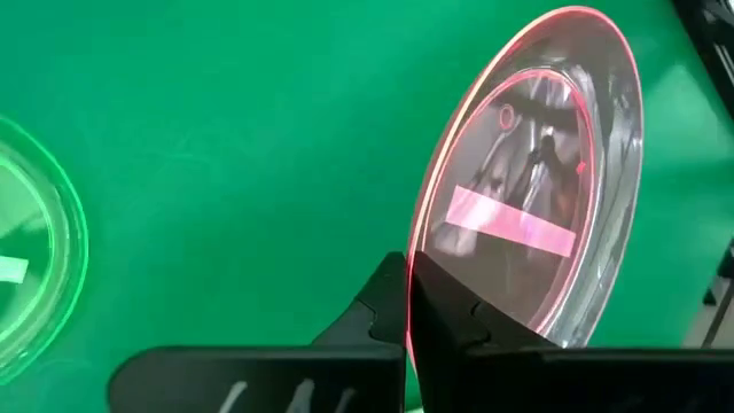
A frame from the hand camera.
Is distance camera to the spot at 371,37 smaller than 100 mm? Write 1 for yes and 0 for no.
0
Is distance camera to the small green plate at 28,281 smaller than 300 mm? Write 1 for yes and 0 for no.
1
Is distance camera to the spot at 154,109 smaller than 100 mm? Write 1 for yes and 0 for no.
0
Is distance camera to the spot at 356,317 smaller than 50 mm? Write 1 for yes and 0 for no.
0
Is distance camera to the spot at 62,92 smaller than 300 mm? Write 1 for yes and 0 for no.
1
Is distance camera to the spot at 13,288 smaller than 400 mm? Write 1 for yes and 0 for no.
1
